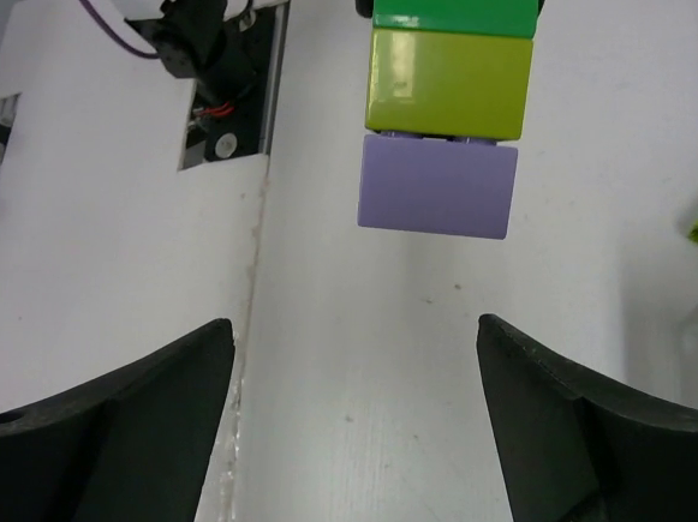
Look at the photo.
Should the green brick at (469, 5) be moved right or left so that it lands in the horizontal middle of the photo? Left.
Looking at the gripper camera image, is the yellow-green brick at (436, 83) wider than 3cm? No.
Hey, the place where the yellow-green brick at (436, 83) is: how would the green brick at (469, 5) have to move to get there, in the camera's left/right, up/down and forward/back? 0.6cm left / 1.5cm down / 0.2cm forward.
